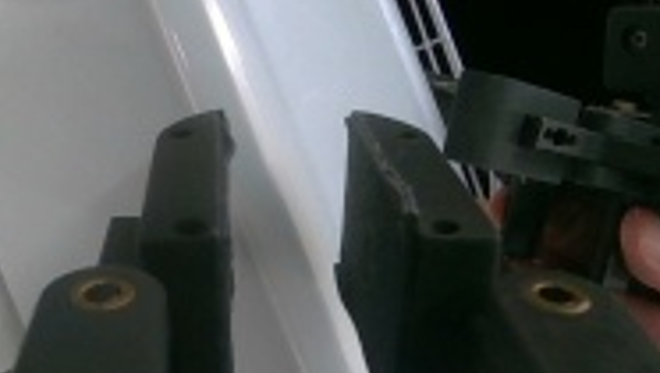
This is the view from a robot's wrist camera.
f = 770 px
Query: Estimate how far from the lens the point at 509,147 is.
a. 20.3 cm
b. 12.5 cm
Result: a. 20.3 cm
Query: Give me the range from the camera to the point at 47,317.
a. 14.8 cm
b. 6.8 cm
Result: b. 6.8 cm
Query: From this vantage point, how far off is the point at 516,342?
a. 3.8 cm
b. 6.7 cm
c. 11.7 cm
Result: b. 6.7 cm
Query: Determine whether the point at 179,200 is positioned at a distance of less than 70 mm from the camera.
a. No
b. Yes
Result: a. No
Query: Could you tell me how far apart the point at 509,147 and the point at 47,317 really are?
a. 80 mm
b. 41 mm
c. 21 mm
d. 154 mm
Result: d. 154 mm
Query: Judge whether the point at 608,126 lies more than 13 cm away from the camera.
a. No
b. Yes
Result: b. Yes
